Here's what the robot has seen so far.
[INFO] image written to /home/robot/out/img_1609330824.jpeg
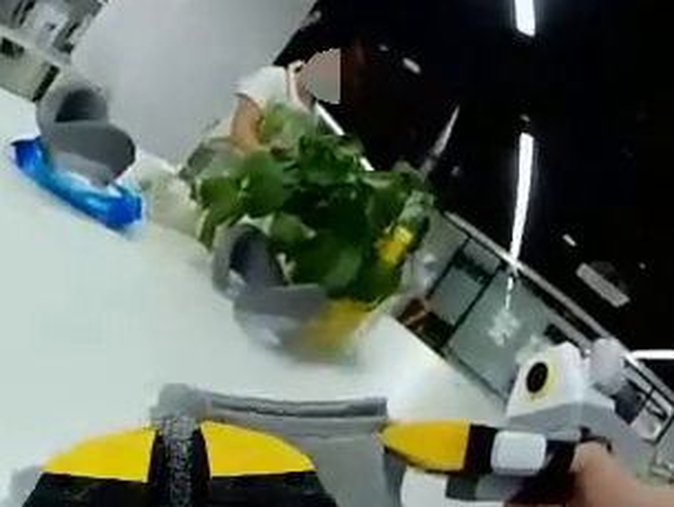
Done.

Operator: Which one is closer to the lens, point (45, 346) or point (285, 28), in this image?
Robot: Point (45, 346) is closer.
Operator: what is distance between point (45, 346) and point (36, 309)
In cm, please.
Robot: Estimated: 3.7 centimetres.
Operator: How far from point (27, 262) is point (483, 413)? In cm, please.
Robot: Around 119.4 centimetres, point to point.
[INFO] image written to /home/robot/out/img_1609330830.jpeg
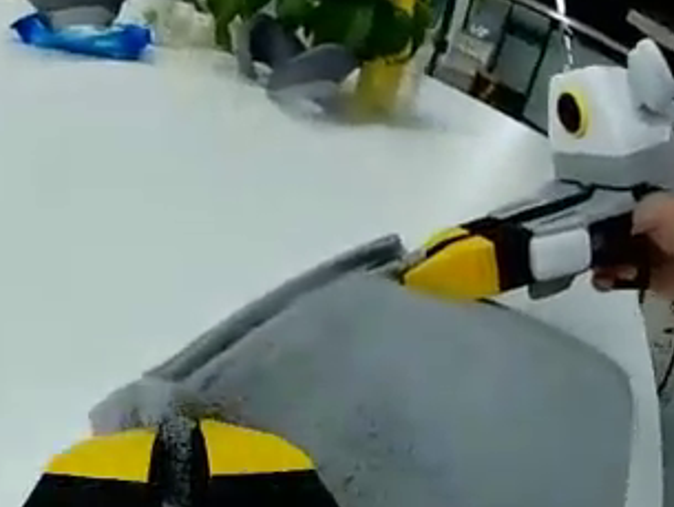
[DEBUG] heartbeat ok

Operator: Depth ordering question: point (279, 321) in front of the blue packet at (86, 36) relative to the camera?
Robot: yep
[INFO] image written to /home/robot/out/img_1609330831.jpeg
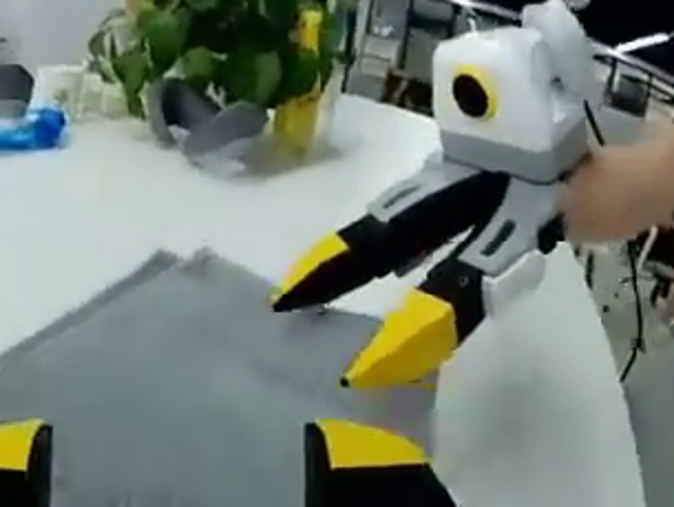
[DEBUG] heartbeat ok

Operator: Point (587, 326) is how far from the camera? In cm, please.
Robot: 41.5 centimetres from the camera.
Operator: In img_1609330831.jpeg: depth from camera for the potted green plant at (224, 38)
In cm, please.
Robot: The camera is 54.7 centimetres from the potted green plant at (224, 38).
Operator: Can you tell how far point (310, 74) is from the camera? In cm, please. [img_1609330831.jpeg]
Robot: About 61.5 centimetres from the camera.
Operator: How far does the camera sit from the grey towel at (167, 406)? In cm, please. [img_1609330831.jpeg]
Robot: I'd estimate 18.7 centimetres.
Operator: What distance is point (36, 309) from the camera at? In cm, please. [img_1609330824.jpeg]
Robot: 25.4 centimetres or so.
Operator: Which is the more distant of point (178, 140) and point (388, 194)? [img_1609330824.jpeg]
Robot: The farther one is point (178, 140).
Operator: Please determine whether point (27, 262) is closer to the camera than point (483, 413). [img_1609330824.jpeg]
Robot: yep
